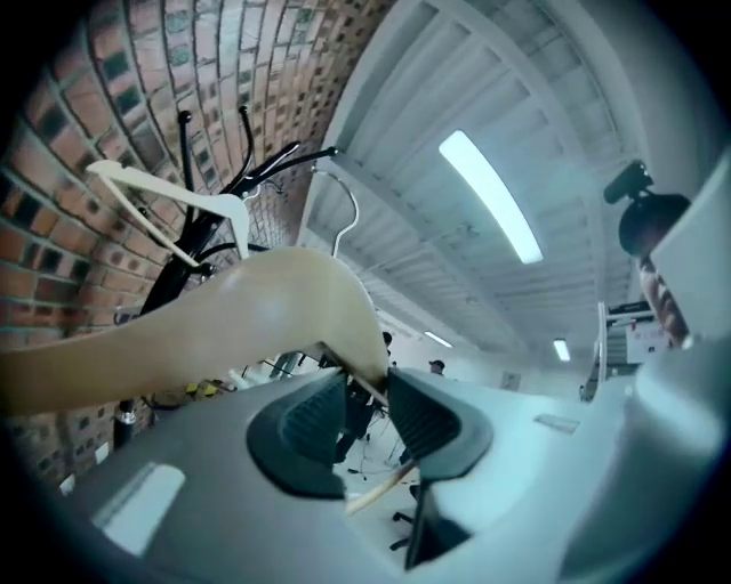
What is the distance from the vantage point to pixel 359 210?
214.7 centimetres

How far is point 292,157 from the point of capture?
0.792m

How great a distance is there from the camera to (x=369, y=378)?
0.328 ft

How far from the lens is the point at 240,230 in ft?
0.813

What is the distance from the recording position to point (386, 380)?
0.330 feet

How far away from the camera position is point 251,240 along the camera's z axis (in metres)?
1.019

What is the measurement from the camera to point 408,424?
3.04 inches

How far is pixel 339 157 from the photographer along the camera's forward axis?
145.8 centimetres

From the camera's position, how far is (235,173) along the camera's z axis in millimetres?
473
